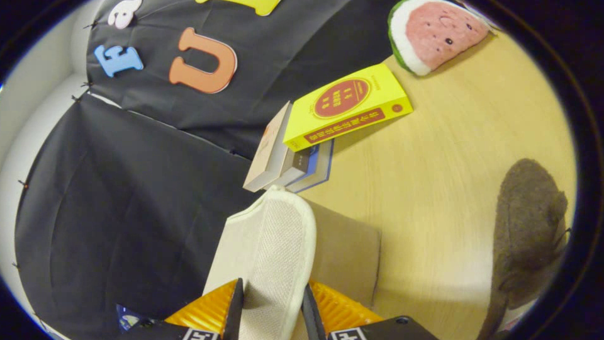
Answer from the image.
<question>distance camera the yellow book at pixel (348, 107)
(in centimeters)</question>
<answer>36.3 cm</answer>
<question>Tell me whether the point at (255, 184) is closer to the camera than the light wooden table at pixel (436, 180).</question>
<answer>nope</answer>
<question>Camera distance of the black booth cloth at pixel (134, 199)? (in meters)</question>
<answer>0.685 m</answer>
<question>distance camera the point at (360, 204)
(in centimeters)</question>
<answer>31.1 cm</answer>
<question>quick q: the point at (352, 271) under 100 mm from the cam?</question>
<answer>nope</answer>
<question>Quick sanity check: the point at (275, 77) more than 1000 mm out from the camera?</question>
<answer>nope</answer>
